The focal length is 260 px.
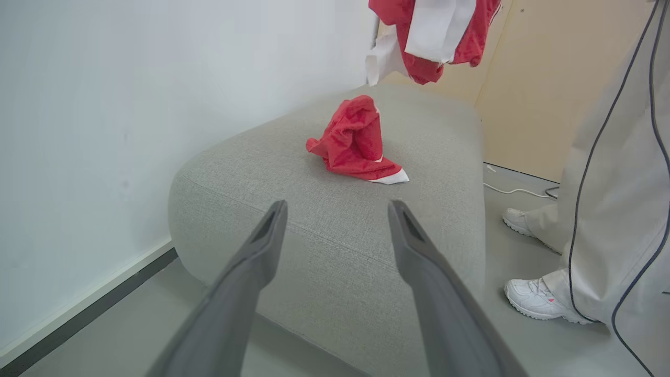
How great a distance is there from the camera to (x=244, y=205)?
15.43 inches

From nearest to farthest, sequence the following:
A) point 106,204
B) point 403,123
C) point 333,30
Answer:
1. point 106,204
2. point 403,123
3. point 333,30

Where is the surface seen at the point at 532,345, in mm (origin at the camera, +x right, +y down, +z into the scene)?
(470, 346, 585)

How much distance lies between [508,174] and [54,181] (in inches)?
63.96

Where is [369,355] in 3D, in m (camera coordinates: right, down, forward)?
(0.051, 0.237, 0.386)

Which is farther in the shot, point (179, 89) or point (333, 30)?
point (333, 30)

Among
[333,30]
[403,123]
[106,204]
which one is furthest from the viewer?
[333,30]

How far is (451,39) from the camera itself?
0.302 metres

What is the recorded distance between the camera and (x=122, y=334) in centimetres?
49.1

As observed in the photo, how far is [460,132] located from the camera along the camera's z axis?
68.3 cm

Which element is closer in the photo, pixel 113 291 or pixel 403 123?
pixel 113 291

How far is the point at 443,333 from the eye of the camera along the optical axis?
68 mm

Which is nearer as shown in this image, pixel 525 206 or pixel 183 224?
pixel 183 224

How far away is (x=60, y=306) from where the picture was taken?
441mm

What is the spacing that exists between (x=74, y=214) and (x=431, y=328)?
59.9cm

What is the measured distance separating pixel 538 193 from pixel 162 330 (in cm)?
152.3

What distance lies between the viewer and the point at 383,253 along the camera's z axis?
13.68 inches

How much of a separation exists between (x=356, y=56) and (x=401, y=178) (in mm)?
1044

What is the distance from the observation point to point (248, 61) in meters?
0.665

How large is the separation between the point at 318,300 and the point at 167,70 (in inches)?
20.47

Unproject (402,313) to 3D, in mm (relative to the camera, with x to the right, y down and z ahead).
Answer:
(88, 150, 335)

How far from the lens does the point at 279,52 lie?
0.757 metres

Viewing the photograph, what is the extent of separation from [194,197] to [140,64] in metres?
0.269
